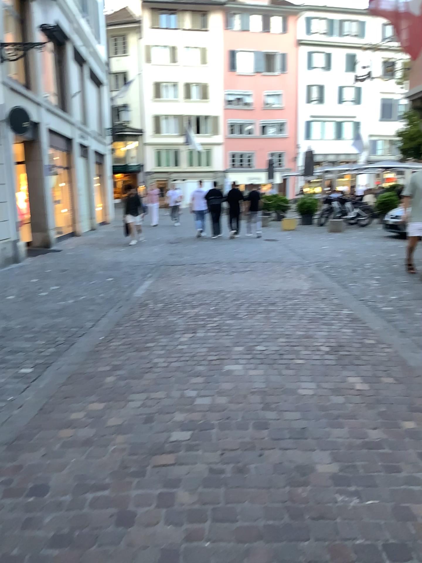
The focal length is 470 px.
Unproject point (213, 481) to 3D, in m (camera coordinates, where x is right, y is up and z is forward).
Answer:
(0.01, -0.92, 2.08)

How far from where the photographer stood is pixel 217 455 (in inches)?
90.5

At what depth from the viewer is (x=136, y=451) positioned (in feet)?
7.77

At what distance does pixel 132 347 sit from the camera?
159 inches

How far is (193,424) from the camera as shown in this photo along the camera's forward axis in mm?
2617

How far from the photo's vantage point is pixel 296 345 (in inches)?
154

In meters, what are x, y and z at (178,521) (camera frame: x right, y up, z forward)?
(-0.13, -0.96, 1.84)

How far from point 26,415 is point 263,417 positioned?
1.45 m

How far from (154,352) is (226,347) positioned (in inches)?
23.8

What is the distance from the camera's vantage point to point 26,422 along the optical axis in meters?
2.79

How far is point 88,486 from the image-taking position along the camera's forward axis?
2.10 meters

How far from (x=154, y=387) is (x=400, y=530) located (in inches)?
70.4

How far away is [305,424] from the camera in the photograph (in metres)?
2.57

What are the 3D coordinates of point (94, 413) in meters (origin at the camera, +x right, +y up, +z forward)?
(-0.70, -0.84, 2.84)

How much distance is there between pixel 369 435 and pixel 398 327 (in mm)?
2183

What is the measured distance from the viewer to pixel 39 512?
6.35 feet

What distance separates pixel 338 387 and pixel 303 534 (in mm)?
1438
